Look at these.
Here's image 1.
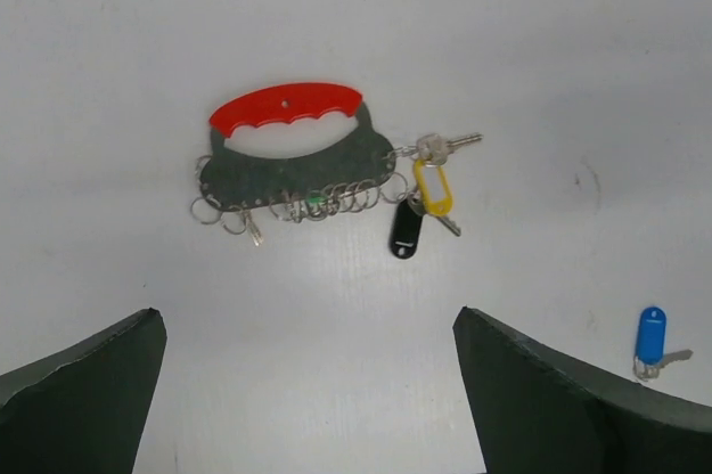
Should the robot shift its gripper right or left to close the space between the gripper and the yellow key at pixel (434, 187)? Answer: right
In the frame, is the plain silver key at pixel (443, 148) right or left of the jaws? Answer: right
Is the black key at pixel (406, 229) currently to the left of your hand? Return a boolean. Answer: false
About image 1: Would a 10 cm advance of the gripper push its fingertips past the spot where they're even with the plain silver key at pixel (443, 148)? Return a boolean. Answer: false
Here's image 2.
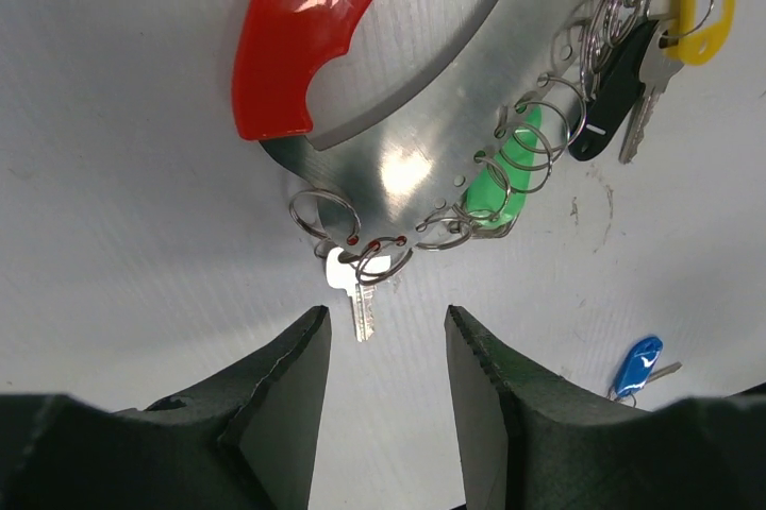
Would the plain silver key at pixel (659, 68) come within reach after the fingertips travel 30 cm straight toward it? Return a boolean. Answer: true
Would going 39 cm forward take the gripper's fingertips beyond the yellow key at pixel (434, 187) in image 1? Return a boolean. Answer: true
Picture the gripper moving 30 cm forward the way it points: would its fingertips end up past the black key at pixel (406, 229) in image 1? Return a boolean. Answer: true
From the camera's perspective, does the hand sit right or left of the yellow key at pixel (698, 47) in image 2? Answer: left
